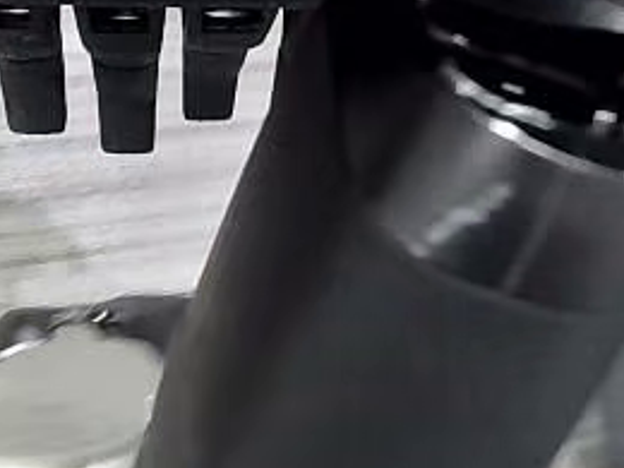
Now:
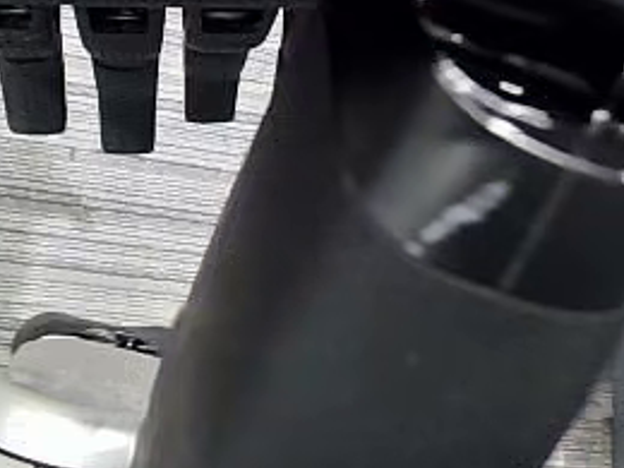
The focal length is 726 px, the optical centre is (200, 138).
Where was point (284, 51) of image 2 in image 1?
on the gripper
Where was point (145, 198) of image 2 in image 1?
[73, 183]
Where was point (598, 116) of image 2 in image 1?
on the gripper
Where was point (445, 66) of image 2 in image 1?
on the gripper
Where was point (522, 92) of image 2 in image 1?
on the gripper
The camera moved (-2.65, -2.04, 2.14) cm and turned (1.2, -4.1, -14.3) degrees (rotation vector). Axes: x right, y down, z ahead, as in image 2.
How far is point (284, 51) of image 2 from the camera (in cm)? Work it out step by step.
Same point in image 1: it moves with the camera, so can't triangulate
Depth by eye ≈ 7.7 cm
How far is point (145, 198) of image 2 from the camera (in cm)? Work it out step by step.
Same point in image 1: (73, 183)
Lens distortion: small
With the camera's turn undone = (73, 183) rotated by (-1.2, 4.1, 14.3) degrees = (116, 172)
Disparity in x = 116 − 145 = -29 px
Pixels from centre = 116 − 200 = -84 px
Depth = (focal length × move right − pixels from centre × move ahead) / disparity = (726 × (-2.65) − (-84) × 2.14) / (-29) = (-1923.9 − (-179.76)) / (-29) = -1744.14 / (-29) = 60.1 cm
